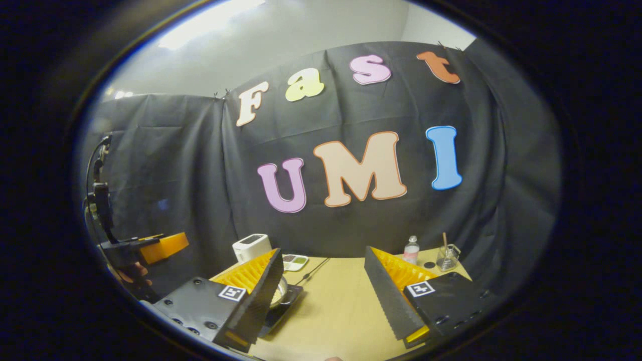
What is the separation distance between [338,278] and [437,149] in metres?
0.78

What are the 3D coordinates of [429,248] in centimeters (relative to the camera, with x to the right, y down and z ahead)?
(54.6, 37.0, 62.4)

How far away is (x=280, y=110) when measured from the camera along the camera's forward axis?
0.77 meters

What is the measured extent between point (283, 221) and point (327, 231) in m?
0.25

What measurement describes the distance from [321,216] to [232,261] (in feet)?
2.48

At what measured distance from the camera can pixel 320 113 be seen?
70.4 centimetres

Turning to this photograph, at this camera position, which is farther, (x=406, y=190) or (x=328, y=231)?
(x=328, y=231)

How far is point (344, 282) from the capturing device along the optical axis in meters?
0.56

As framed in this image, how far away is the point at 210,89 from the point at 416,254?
1.90 m

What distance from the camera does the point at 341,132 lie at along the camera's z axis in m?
0.68

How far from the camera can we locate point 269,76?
77.7 centimetres

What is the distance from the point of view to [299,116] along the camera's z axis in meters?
0.74

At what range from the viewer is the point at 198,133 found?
0.89 meters

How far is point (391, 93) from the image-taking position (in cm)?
58.1

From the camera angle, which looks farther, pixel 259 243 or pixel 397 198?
pixel 259 243

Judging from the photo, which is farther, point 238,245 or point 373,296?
point 238,245

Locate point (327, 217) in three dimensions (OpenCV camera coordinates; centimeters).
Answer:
(2.8, 18.1, 76.3)

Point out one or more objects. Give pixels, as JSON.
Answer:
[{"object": "bare wooden table", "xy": [331, 311]}, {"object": "cooktop", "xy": [287, 306]}, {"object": "black cable", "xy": [316, 268]}]
